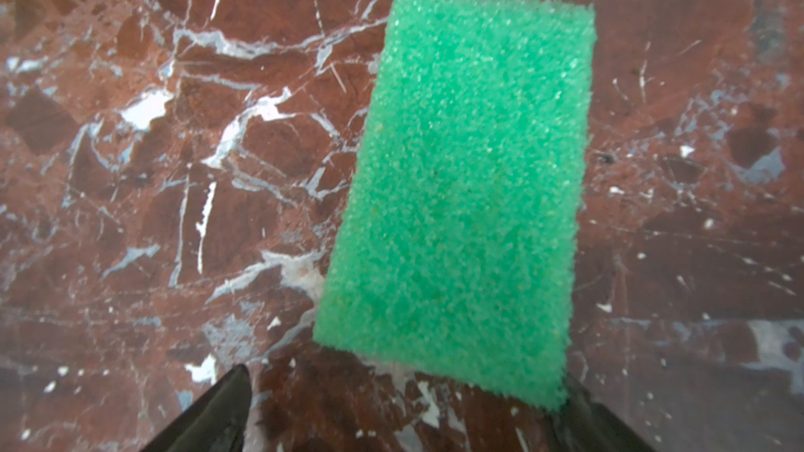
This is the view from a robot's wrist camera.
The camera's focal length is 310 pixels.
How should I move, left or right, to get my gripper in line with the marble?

left

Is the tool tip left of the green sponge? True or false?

True.

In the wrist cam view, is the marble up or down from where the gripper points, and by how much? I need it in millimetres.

81 up

